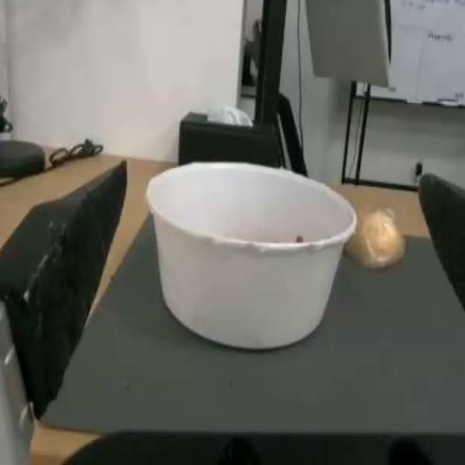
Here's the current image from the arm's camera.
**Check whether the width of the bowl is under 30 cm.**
Yes.

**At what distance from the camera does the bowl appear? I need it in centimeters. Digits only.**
31.5

